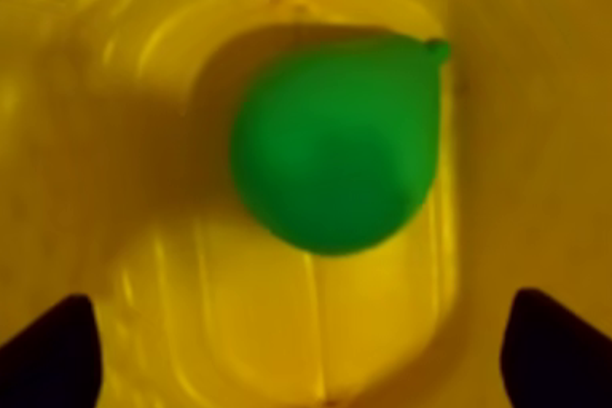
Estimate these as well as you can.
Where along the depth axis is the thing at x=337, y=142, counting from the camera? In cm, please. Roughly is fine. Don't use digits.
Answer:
twenty centimetres
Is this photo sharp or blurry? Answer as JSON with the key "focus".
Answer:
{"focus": "blurry"}
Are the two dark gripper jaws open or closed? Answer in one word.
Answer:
Open
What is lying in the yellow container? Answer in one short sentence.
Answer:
A green, rounded object that looks like a balloon is lying in the yellow container.
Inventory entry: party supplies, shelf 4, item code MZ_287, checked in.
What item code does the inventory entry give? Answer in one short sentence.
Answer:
The item code is MZ_287.
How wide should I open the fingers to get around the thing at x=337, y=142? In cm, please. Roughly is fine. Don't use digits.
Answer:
seven centimetres
